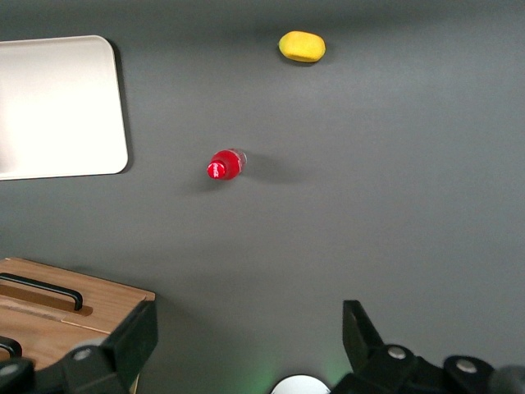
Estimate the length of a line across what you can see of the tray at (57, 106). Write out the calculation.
Real size ≈ 27.2 cm
Edges: (57, 38), (65, 176)
Size in pixels = √((65 - 57)² + (176 - 38)²) = 138 px
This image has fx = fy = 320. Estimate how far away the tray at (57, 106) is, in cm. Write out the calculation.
Depth = focal length × real size / size in pixels = 320 × 27.2 / 138 = 63.1 cm
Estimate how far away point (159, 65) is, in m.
0.617
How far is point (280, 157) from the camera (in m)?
0.646
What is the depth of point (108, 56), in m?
0.614
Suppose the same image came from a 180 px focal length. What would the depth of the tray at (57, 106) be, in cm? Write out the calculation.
Depth = focal length × real size / size in pixels = 180 × 27.2 / 138 = 35.5 cm
